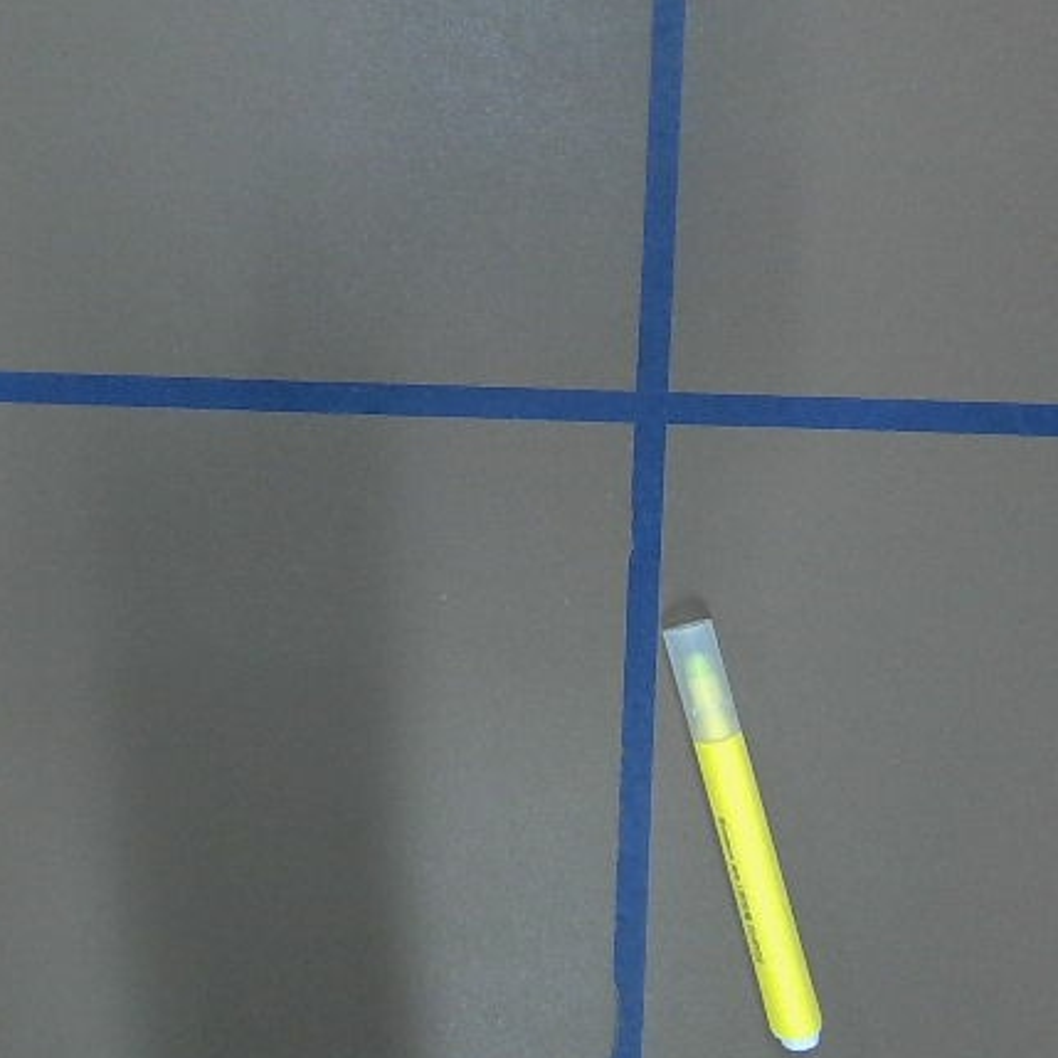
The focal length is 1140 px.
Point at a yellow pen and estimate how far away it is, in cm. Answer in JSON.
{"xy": [743, 839], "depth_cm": 35.5}
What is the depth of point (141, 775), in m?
0.370
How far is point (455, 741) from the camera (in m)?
0.366
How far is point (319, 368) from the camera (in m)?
0.366
